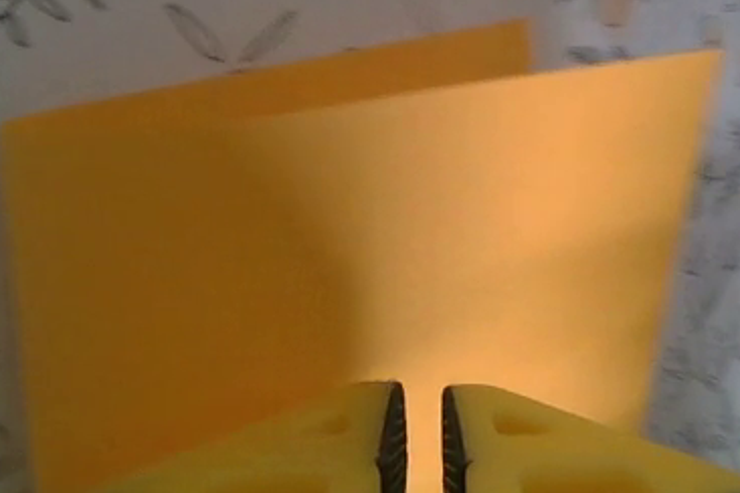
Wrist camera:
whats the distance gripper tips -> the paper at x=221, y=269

Close to 0.03 meters.

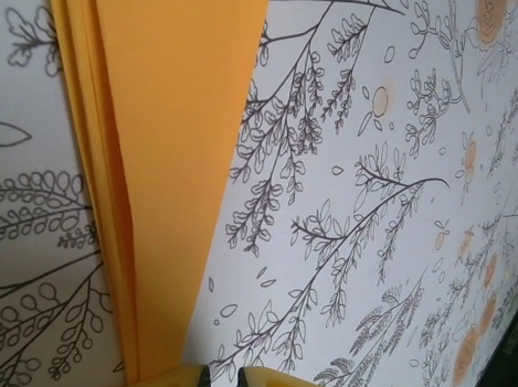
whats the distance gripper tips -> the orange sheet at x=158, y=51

Close to 0.07 meters.

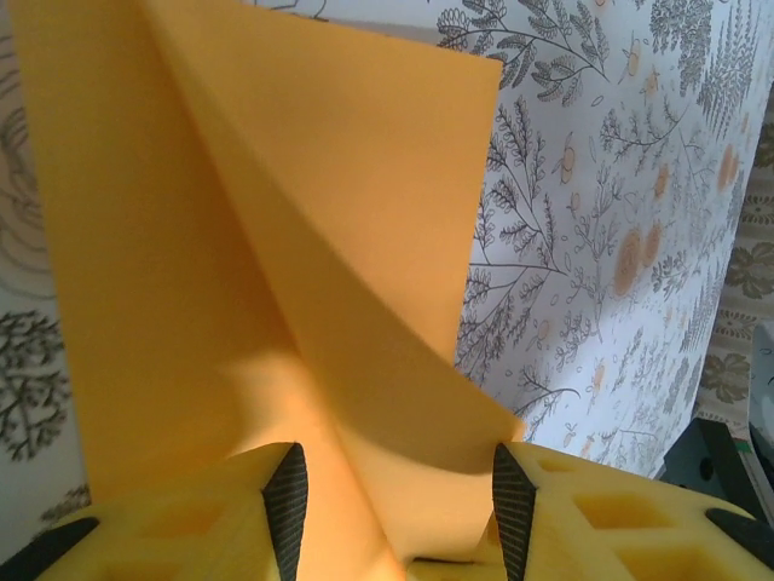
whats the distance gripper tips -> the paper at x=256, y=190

Close to 0.06 meters.

